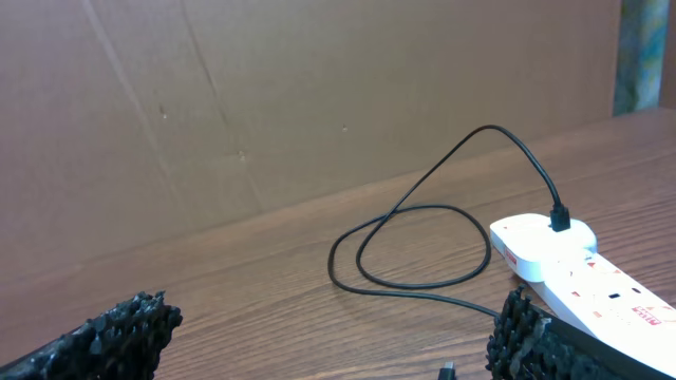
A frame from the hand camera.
1. Which one is more in the foreground, point [278, 253] or point [622, 84]?
Point [278, 253]
2. Tell me how far into the scene point [353, 25] sits, measured from the camera. Use millimetres. A rough figure will do. Say it as you would aloud.
Five hundred forty-six millimetres
3. Determine whether point [43, 208] or point [669, 233] is closer to the camera.
Point [669, 233]
